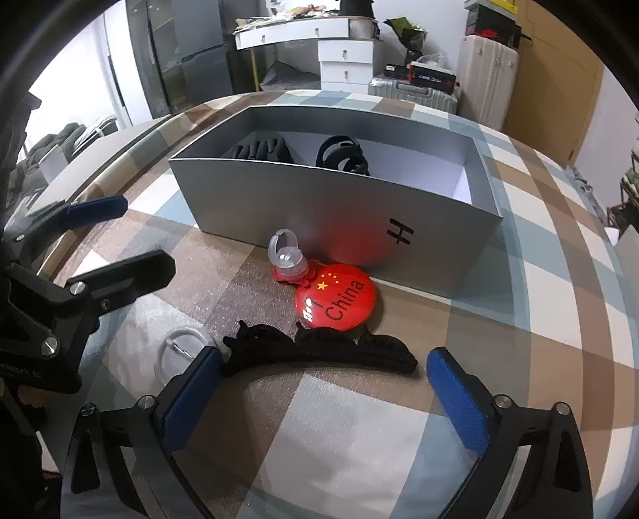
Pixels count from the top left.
Q: Is there a long black hair clip in this image?
A: yes
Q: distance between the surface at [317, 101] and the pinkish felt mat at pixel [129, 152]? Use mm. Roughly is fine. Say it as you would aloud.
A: not in the image
Q: Distance from the surface at [191, 103] to the surface at [186, 381]? Use mm. Roughly is fine. Say it as you would aloud.
A: two thousand four hundred nine millimetres
Q: From where this photo was taken, how far away is the red China badge? Use mm. Roughly is fine. Say it as you would aloud.
A: one hundred twenty-four millimetres
Q: Estimate depth: the grey box at pixel [320, 208]. Use mm. Roughly is fine. Say it as you would aloud.
A: one hundred fourteen millimetres
